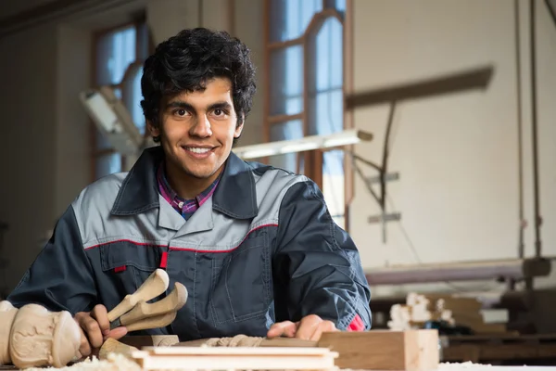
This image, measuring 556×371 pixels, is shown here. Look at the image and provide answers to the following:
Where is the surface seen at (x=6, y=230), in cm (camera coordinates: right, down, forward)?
(-218, 36, 655)

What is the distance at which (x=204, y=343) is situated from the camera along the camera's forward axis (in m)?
1.27

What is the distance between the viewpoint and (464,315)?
13.3 feet

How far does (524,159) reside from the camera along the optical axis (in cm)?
401

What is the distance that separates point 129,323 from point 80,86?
5.18 metres

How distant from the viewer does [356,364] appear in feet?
3.51

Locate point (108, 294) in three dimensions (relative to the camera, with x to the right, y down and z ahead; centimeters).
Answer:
(-37, 24, 177)

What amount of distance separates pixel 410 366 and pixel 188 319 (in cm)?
72

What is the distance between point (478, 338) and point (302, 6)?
7.47ft

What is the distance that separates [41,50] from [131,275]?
5.19 meters

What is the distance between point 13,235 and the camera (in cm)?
648

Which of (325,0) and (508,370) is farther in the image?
(325,0)

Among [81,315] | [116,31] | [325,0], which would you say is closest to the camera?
[81,315]

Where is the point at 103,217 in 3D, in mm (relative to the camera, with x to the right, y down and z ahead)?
(-381, 70, 1787)

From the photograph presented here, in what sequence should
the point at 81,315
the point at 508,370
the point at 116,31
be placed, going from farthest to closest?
the point at 116,31 → the point at 81,315 → the point at 508,370

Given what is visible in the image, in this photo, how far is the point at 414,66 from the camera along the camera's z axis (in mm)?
4473

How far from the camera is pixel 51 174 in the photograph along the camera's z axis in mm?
6250

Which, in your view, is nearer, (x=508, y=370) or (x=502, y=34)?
(x=508, y=370)

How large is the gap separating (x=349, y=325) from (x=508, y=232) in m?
2.77

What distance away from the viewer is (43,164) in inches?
249

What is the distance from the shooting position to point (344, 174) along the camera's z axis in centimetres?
466

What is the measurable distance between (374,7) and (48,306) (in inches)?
134

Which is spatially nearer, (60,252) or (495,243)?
(60,252)
